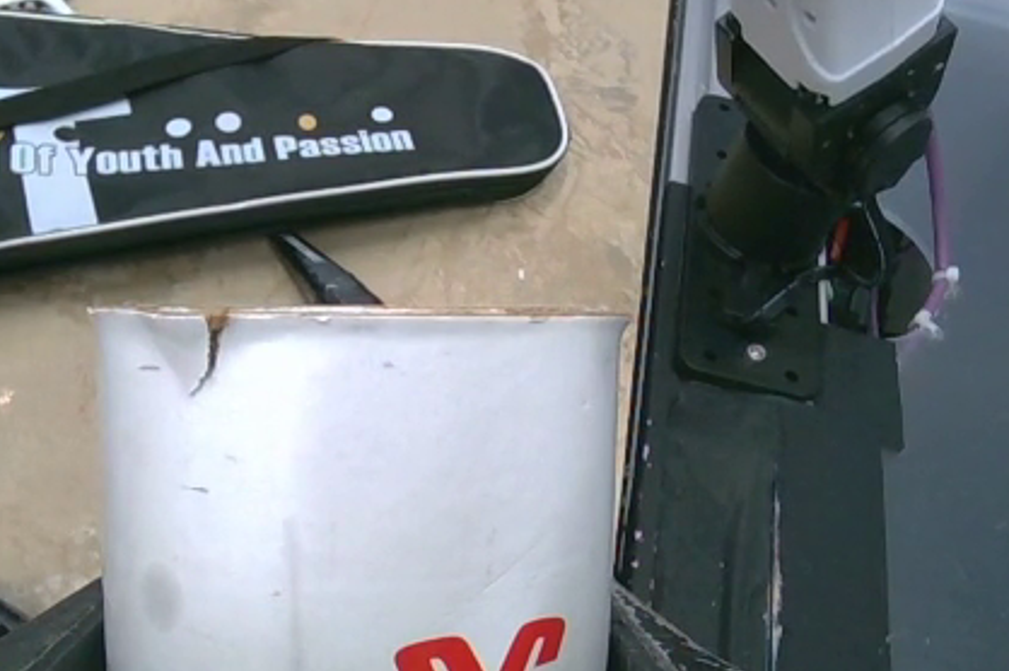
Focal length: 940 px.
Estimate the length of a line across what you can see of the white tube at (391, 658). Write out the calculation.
Physical size ≈ 5.5 cm
Edge pixels: (109, 658), (604, 658)
Apparent size = 604 − 109 = 495 px
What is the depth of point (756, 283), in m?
0.466
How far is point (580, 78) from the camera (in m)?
0.555
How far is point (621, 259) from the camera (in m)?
0.486
